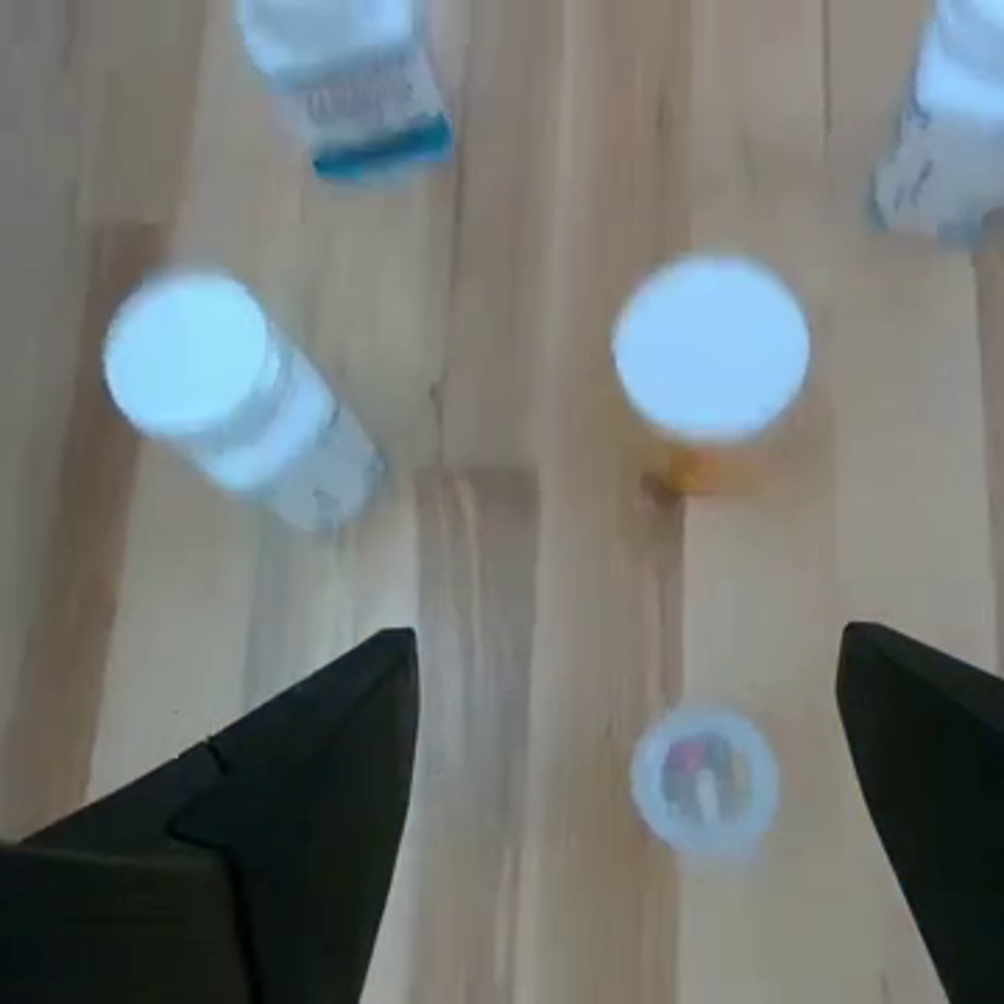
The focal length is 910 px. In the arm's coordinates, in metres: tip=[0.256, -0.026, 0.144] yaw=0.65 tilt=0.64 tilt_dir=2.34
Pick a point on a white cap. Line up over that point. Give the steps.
White cap: pixel (712, 324)
Spot straight below the gripper: (631, 732)
Offset right in the image ≈ 0.021 m
Offset up in the image ≈ 0.089 m
Image right, in the arm's axes = (cos(yaw), sin(yaw)) = (cos(0.65), sin(0.65)) = (0.796, 0.605)
Image up, in the arm's axes = (-sin(yaw), cos(yaw)) = (-0.605, 0.796)
Move = offset right × image right + offset up × image up = 0.021 × (0.796, 0.605) + 0.089 × (-0.605, 0.796) = (-0.037, 0.084) m
Target = tip + move = (0.256, -0.026) + (-0.037, 0.084) = (0.219, 0.058) m
Length of the move = √((-0.037)² + 0.084²) = 0.092 m
Lined up already (within 0.02 m)? 0.092 ≥ 0.02, so no
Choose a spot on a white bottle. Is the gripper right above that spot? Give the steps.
White bottle: pixel (216, 386)
Spot straight below the gripper: (631, 732)
Offset right in the image ≈ -0.091 m
Offset up in the image ≈ 0.072 m
Image right, in the arm's axes = (cos(yaw), sin(yaw)) = (cos(0.65), sin(0.65)) = (0.796, 0.605)
Image up, in the arm's axes = (-sin(yaw), cos(yaw)) = (-0.605, 0.796)
Move = offset right × image right + offset up × image up = -0.091 × (0.796, 0.605) + 0.072 × (-0.605, 0.796) = (-0.116, 0.002) m
Target = tip + move = (0.256, -0.026) + (-0.116, 0.002) = (0.140, -0.024) m
Length of the move = √((-0.116)² + 0.002²) = 0.116 m
Lined up (within 0.02 m)? 0.116 ≥ 0.02, so no
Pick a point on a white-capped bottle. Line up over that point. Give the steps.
White-capped bottle: pixel (341, 54)
Spot straight below the gripper: (631, 732)
Offset right in the image ≈ -0.075 m
Offset up in the image ≈ 0.179 m
Image right, in the arm's axes = (cos(yaw), sin(yaw)) = (cos(0.65), sin(0.65)) = (0.796, 0.605)
Image up, in the arm's axes = (-sin(yaw), cos(yaw)) = (-0.605, 0.796)
Move = offset right × image right + offset up × image up = -0.075 × (0.796, 0.605) + 0.179 × (-0.605, 0.796) = (-0.168, 0.097) m
Target = tip + move = (0.256, -0.026) + (-0.168, 0.097) = (0.088, 0.071) m
Length of the move = √((-0.168)² + 0.097²) = 0.194 m
Lined up already (within 0.02 m)? 0.194 ≥ 0.02, so no
